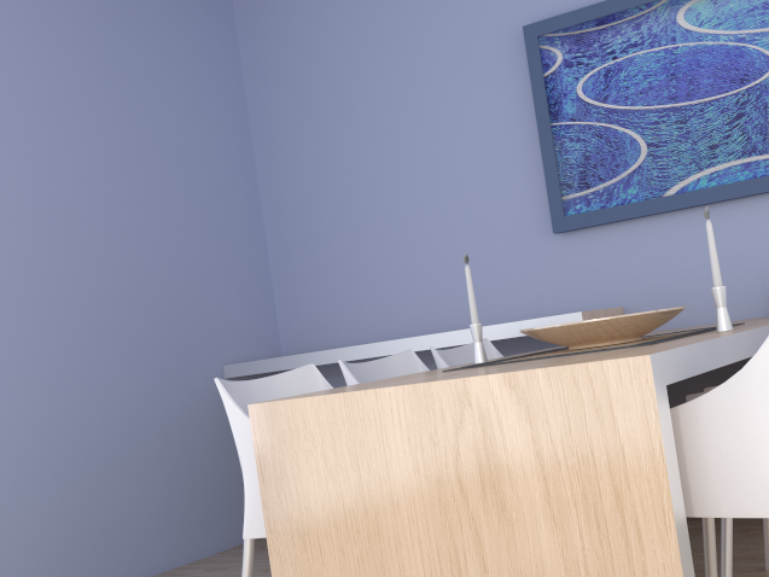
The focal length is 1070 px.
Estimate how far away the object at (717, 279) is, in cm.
294.1
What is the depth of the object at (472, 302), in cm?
333.6
